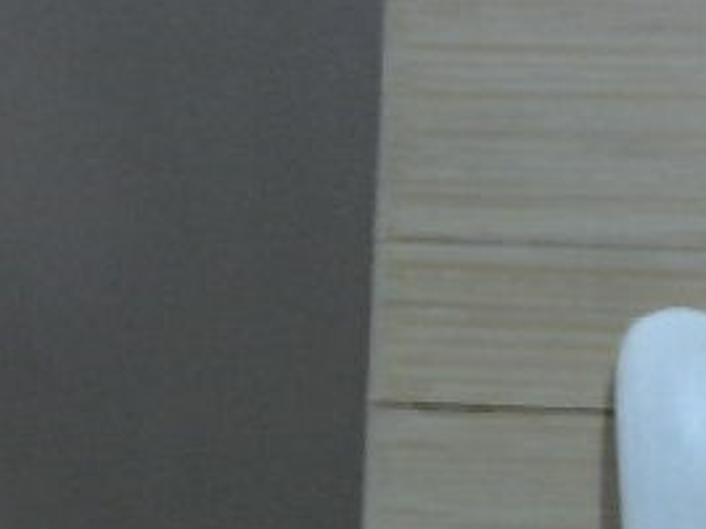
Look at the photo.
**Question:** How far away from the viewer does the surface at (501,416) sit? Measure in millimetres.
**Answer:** 165 mm.

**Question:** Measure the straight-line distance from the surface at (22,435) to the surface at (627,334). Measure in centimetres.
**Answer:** 9 cm.

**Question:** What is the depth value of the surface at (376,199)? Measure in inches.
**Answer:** 7 in.

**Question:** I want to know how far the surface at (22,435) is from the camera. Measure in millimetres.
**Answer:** 196 mm.

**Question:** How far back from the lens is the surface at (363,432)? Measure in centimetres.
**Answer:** 18 cm.

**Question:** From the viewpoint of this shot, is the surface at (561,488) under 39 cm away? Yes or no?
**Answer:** Yes.

